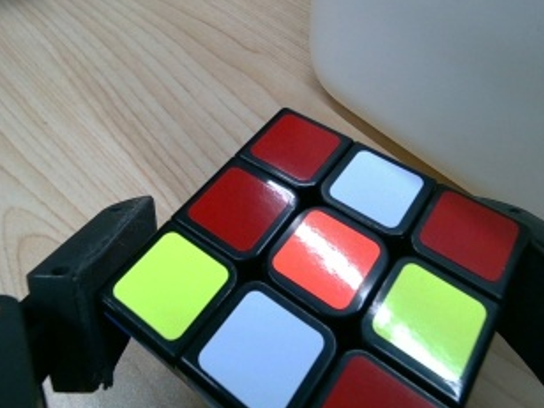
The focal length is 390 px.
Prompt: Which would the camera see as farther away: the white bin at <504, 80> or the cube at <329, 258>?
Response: the white bin

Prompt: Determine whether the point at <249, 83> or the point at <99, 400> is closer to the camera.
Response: the point at <99, 400>

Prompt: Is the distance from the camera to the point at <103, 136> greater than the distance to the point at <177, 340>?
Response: yes

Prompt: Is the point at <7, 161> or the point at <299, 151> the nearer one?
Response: the point at <299, 151>

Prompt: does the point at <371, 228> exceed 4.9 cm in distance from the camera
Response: yes

